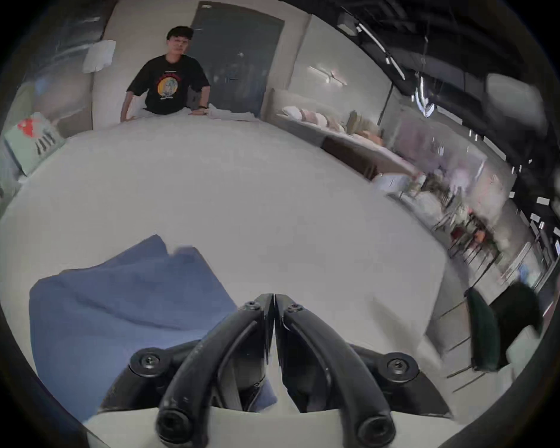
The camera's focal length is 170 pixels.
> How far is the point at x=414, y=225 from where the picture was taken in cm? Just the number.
45
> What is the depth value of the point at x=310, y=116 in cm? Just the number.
248
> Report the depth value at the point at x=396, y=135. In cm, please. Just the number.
481
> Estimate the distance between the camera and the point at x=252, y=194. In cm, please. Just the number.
31
